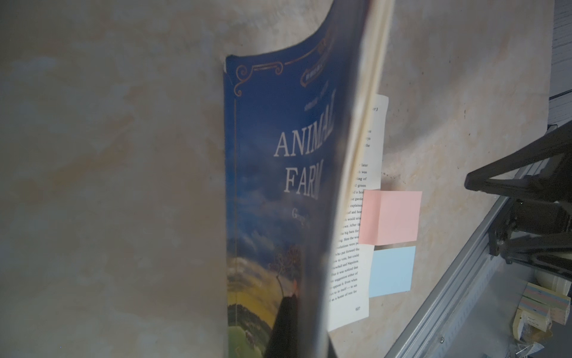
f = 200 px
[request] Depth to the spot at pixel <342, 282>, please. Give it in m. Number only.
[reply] 0.20
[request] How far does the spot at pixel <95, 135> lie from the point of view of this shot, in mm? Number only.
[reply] 101
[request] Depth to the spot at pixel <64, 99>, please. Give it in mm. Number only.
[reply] 94
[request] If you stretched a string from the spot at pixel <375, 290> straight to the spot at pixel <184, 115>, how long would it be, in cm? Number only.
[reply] 24
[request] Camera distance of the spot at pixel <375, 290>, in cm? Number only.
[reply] 22
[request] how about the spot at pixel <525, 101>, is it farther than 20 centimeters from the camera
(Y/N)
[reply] Y
